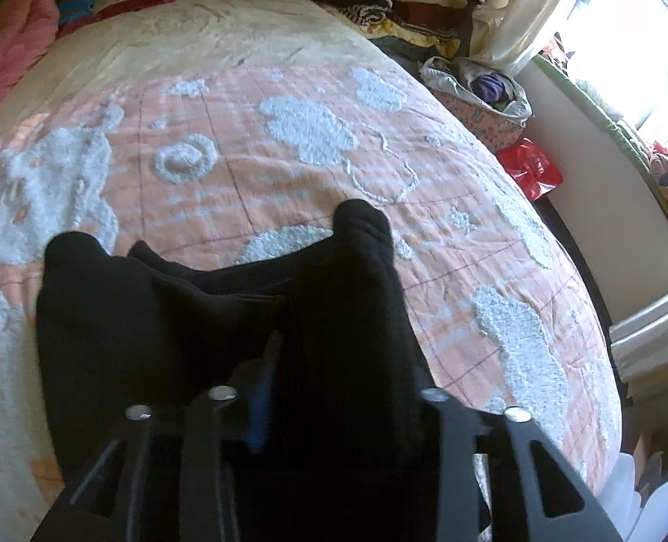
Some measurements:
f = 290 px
| camera-nearest of the spot at (508, 188) and the spot at (235, 218) | spot at (235, 218) |
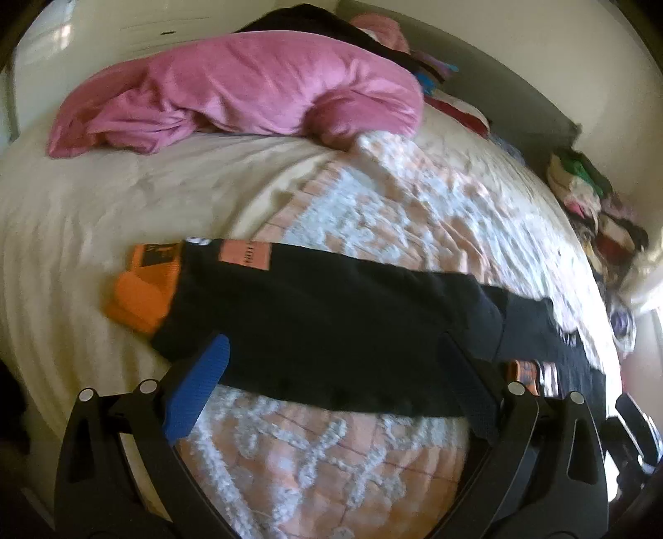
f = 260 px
| camera-nearest of the spot at (382, 80) and the spot at (195, 323) | spot at (195, 323) |
